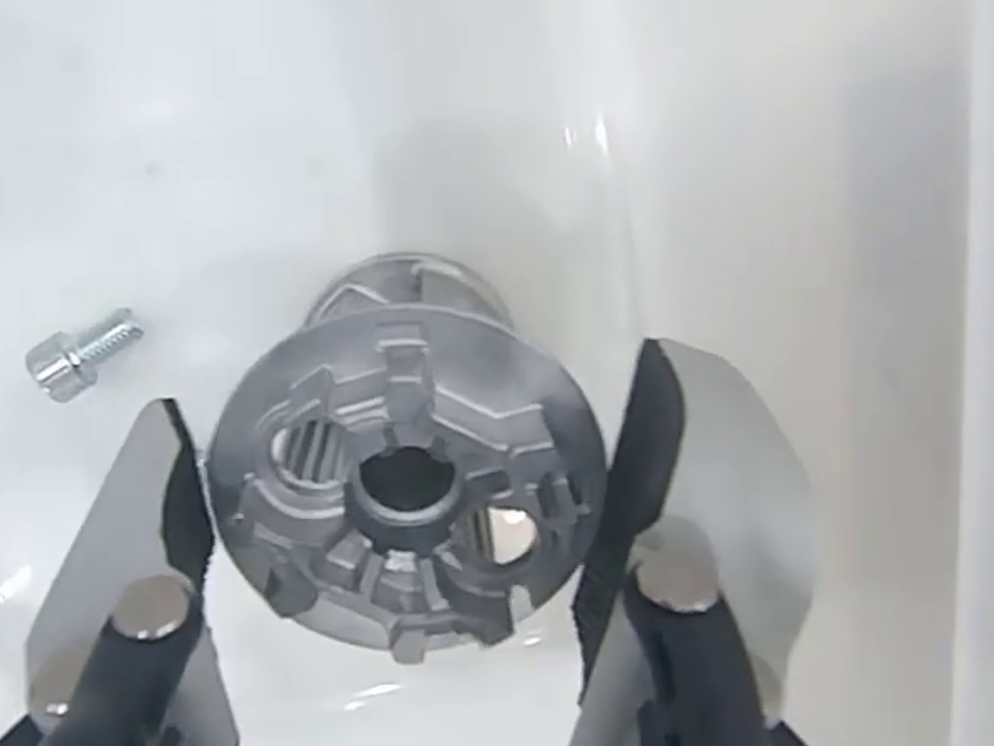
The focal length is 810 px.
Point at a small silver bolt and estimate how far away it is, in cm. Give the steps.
Location: (62, 363)
Endpoints: (37, 383), (135, 317)
Apparent span = sqrt((135 - 37)**2 + (383 - 317)**2) = 118 px
True span ~ 2.5 cm
Distance from the camera = focal length * true span / apparent span = 810 * 2.5 / 118 = 17.2 cm
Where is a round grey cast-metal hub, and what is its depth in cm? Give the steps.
Location: (408, 466)
Endpoints: (266, 597), (539, 351)
Apparent span = sqrt((539 - 266)**2 + (597 - 351)**2) = 367 px
True span ~ 5.3 cm
Distance from the camera = focal length * true span / apparent span = 810 * 5.3 / 367 = 11.7 cm
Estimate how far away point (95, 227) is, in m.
0.162
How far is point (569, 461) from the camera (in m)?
0.109
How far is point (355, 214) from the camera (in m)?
0.162
